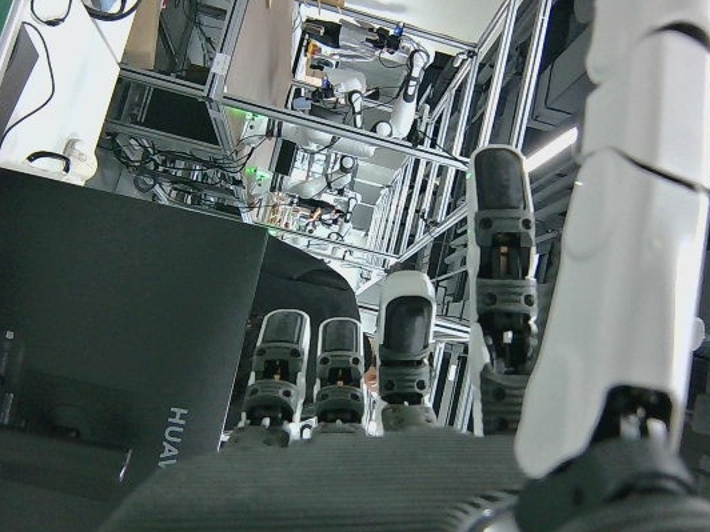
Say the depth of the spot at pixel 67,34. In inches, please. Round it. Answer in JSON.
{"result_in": 39}
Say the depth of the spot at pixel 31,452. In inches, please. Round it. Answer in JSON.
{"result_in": 23}
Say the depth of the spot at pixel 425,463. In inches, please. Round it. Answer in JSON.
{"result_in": 4}
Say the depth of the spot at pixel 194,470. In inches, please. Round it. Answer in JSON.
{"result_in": 4}
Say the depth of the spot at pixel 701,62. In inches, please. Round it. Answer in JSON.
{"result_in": 3}
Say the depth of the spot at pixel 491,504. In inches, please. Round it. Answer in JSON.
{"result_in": 3}
